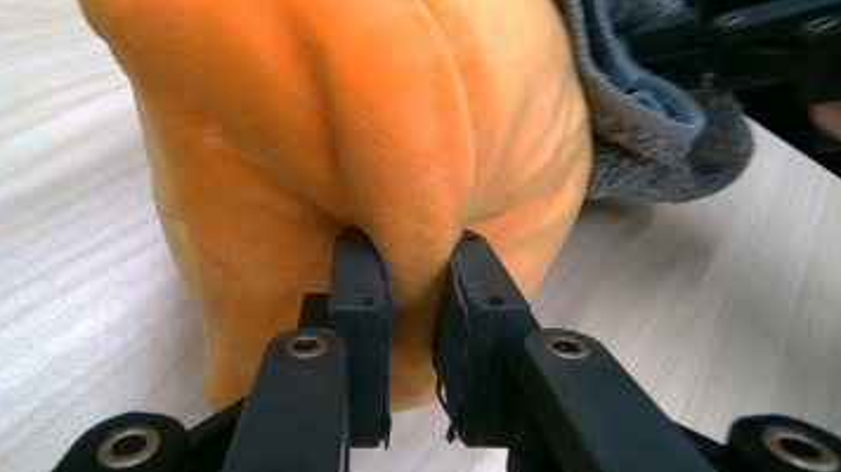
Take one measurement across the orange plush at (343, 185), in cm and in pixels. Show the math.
Actual span ≈ 9.5 cm
Endpoints: (154, 185), (584, 185)
Apparent span = 584 − 154 = 430 px
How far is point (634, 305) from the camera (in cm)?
20.8
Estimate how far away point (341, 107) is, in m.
0.090
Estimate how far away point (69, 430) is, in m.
0.125
